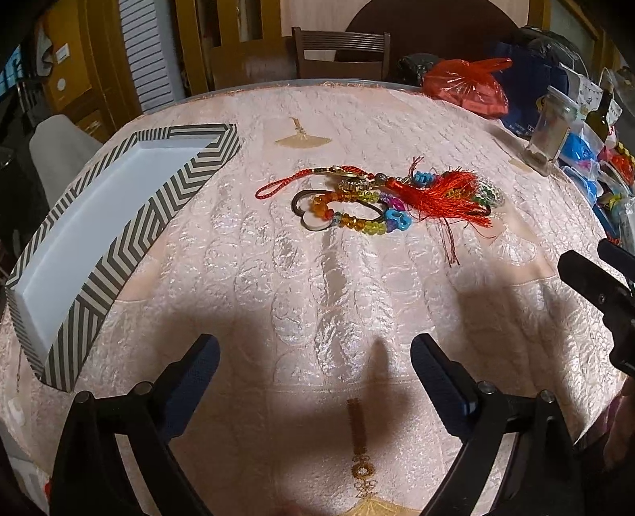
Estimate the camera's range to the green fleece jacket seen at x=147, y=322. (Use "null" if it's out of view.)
null
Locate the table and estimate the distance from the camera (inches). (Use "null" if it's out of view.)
x=356, y=302, 6.3 in
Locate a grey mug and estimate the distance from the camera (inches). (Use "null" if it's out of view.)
null
